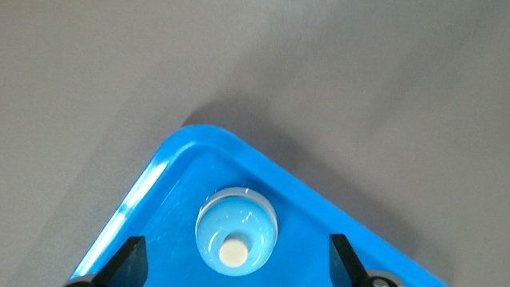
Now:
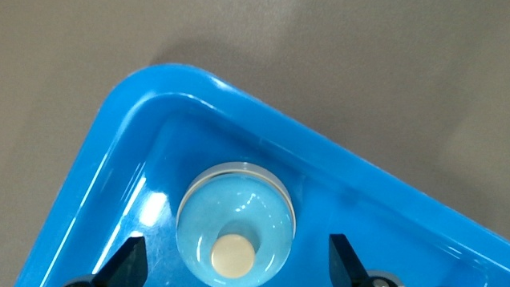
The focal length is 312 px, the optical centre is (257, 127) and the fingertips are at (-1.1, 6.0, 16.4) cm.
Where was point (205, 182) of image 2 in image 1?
[219, 200]
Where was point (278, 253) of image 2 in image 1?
[263, 254]
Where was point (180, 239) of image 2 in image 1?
[198, 236]
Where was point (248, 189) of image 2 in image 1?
[247, 209]
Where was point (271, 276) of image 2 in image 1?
[256, 269]
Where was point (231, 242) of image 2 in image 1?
[233, 244]
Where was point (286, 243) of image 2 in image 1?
[269, 248]
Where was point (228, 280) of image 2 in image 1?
[227, 268]
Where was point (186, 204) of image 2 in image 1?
[205, 214]
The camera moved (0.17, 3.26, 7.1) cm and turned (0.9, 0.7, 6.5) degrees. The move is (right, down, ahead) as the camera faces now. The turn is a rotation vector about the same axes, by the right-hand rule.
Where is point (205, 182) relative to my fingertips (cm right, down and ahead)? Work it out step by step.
Same point in image 1: (219, 200)
Lens distortion: small
Without the rotation = (219, 200) rotated by (-0.9, -0.7, -6.5) degrees = (224, 209)
Shift in y = 209 − 182 = 27 px
Pixels from centre = 209 − 127 = 82 px
Depth = (focal length × move down − pixels from centre × move ahead) / shift = (312 × 3.26 − 82 × 7.1) / 27 = (1017.12 − 582.2) / 27 = 434.92 / 27 = 16.1 cm
Right of the camera = (x − centre x) × depth / focal length = (205 − 257) × 16.1 / 312 = -2.7 cm
Down from the camera = (y − centre y) × depth / focal length = (182 − 127) × 16.1 / 312 = 2.8 cm
Offset = (right, down, depth) − fingertips = (-2.7, 2.8, 16.1) − (-1.1, 6.0, 16.4) = (-1.6, -3.2, -0.3) cm
Would closing now pinch that exact spot? no
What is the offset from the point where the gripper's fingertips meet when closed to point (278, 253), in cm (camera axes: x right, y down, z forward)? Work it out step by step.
Same point in image 1: (263, 254)
Lens distortion: small
Without the rotation = (263, 254) rotated by (-0.9, -0.7, -6.5) degrees = (274, 258)
Shift in y = 258 − 253 = 5 px, too small to triangulate
Depth ≈ 14.7 cm
Right of the camera = (x − centre x) × depth / focal length = (278 − 257) × 14.7 / 312 = 1.0 cm
Down from the camera = (y − centre y) × depth / focal length = (253 − 127) × 14.7 / 312 = 5.9 cm
Offset = (right, down, depth) − fingertips = (1.0, 5.9, 14.7) − (-1.1, 6.0, 16.4) = (2.1, -0.1, -1.7) cm
Would closing now pinch that exact spot? maybe
